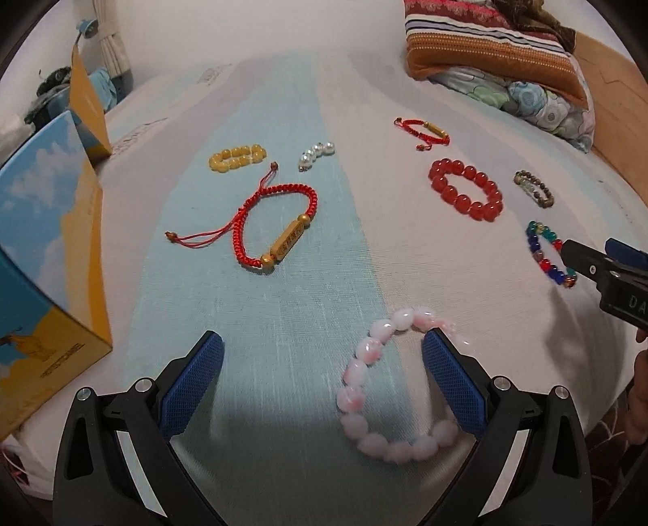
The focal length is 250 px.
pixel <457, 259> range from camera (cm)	13.9
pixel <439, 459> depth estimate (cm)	7.4
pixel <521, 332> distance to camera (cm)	10.8
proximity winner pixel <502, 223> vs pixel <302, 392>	pixel <302, 392>
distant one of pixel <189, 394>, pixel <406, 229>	pixel <406, 229>
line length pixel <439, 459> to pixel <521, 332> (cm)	8.7
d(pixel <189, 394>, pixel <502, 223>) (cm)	22.9
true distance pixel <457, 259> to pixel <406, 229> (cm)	3.9
